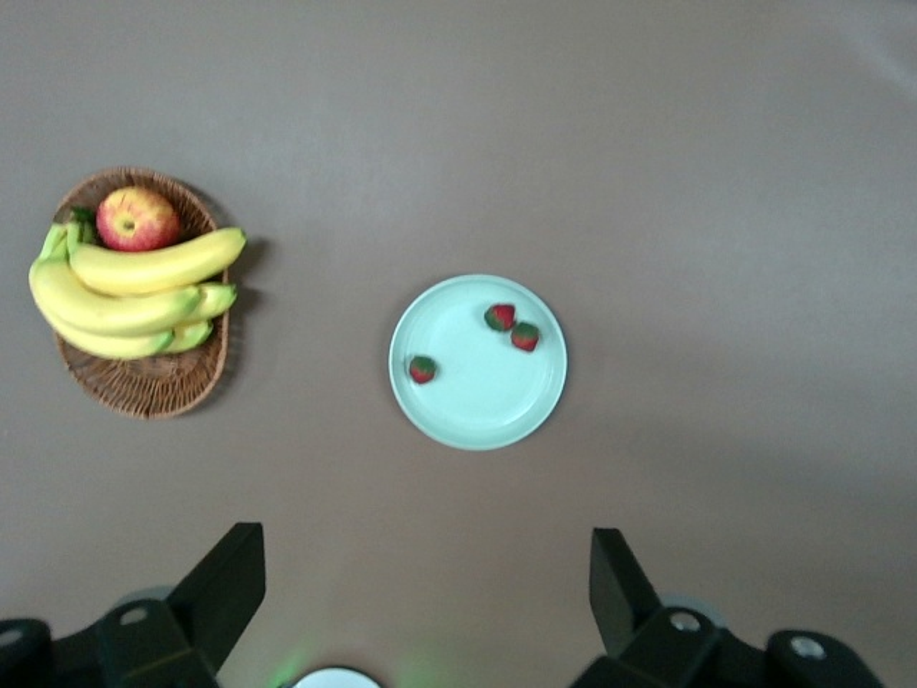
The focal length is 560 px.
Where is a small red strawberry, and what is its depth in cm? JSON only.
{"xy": [502, 314], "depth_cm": 61.4}
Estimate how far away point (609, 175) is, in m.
0.606
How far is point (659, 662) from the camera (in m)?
0.091
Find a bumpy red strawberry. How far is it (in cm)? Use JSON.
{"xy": [421, 369], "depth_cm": 62.6}
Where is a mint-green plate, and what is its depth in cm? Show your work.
Pixel: (492, 393)
Edges: (389, 361), (566, 361)
Span in pixels = 566 - 389 = 177 px
True span ~ 20.1 cm
Depth = focal length * true span / span in pixels = 560 * 20.1 / 177 = 63.6 cm
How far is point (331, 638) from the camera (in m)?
0.722
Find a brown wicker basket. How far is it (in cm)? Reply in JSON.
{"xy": [164, 386], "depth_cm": 65.8}
